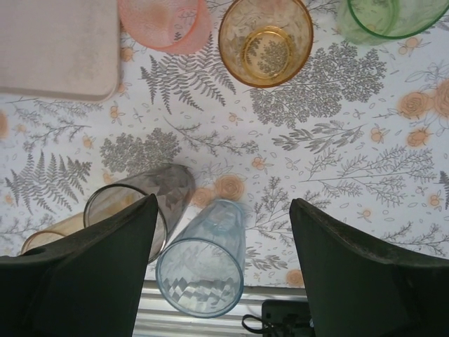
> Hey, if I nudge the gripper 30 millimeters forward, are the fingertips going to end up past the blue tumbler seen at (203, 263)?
yes
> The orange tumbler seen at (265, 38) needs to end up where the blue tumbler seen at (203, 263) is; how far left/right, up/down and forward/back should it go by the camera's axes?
left: 67 millimeters, then down: 241 millimeters, then back: 65 millimeters
